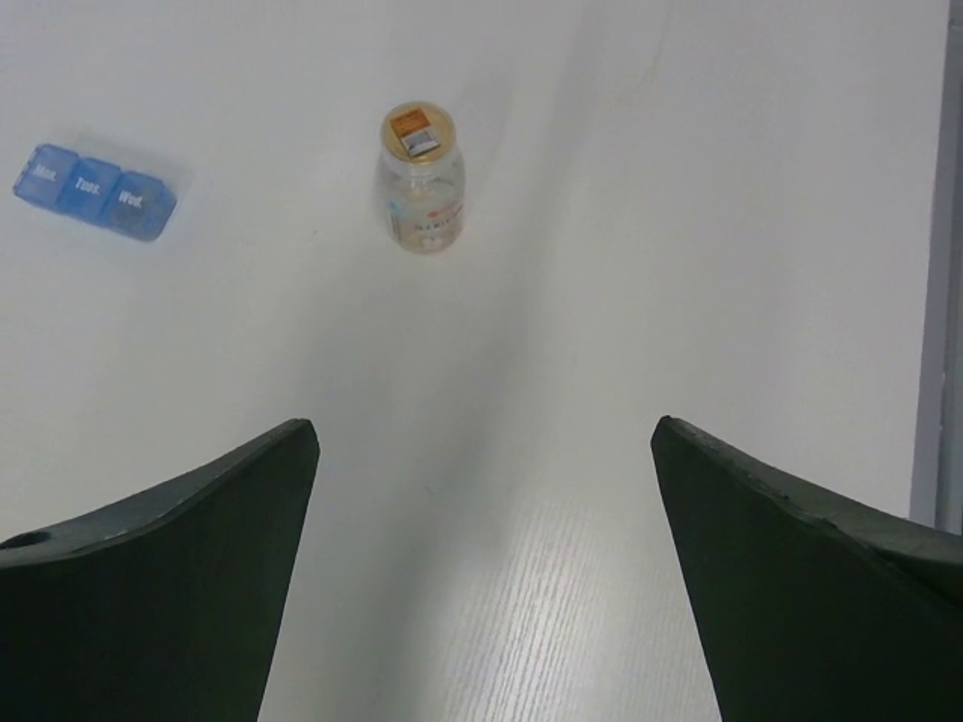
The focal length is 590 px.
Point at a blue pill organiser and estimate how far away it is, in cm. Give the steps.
Position in the image: (131, 203)
Edge pixels: (86, 222), (105, 163)
Size in pixels = √((105 − 86)² + (222 − 163)²) = 62 px
True size ≈ 4.0 cm
Depth = focal length × true size ÷ size in pixels = 590 × 4.0 ÷ 62 = 38.1 cm
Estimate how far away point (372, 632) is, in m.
0.33
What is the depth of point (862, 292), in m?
0.40
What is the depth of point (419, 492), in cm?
34.7
